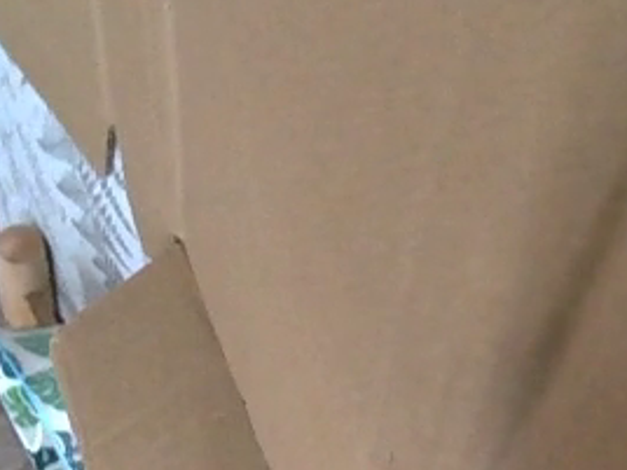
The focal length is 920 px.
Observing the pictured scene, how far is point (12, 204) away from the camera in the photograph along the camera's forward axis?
54.8 cm

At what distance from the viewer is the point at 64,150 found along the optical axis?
0.40 meters

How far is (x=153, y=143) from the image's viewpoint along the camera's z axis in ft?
0.90

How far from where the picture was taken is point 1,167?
535 millimetres

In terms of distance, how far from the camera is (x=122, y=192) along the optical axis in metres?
0.35

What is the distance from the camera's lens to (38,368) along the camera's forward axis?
0.43 metres

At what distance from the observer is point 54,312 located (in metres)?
0.54

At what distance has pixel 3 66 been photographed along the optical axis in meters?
0.43
